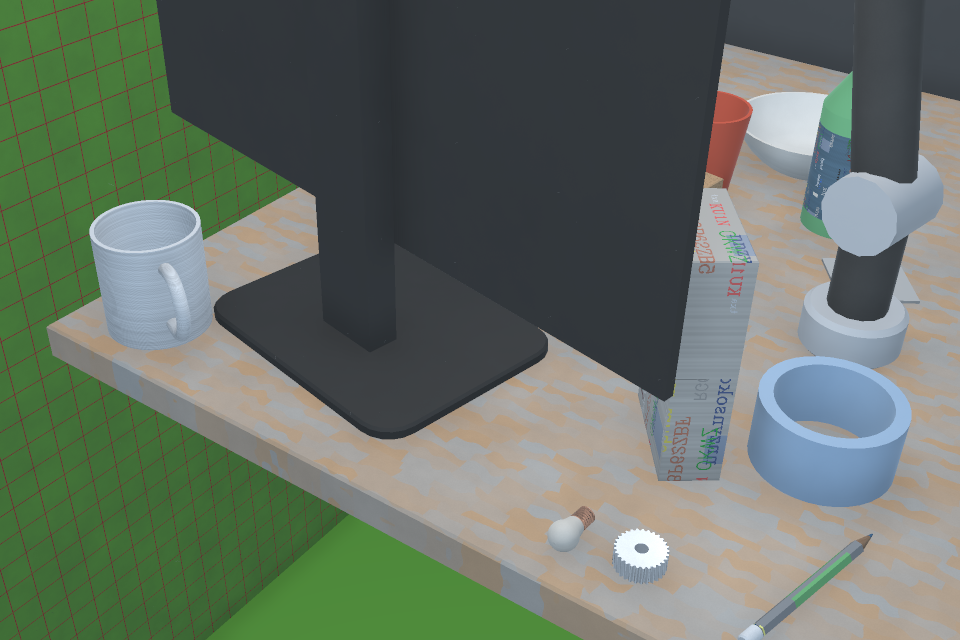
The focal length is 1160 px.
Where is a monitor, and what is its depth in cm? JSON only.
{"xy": [465, 178], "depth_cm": 72.0}
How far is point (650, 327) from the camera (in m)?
0.65
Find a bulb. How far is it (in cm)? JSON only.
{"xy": [570, 529], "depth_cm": 67.8}
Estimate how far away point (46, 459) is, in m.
1.36
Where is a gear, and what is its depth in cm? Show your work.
Location: (640, 556)
Endpoints: (613, 552), (667, 560)
Size in the image = sqrt((667 - 613)^2 + (560 - 552)^2) = 55 px
Actual size ≈ 3.1 cm
Distance = focal length * actual size / size in the image = 1160 * 3.1 / 55 = 65.4 cm
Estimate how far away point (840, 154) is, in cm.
96.3
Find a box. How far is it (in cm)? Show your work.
Location: (706, 349)
Endpoints: (670, 480), (724, 188)
Size in the image = sqrt((724 - 670)^2 + (480 - 188)^2) = 297 px
Actual size ≈ 18.8 cm
Distance = focal length * actual size / size in the image = 1160 * 18.8 / 297 = 73.4 cm
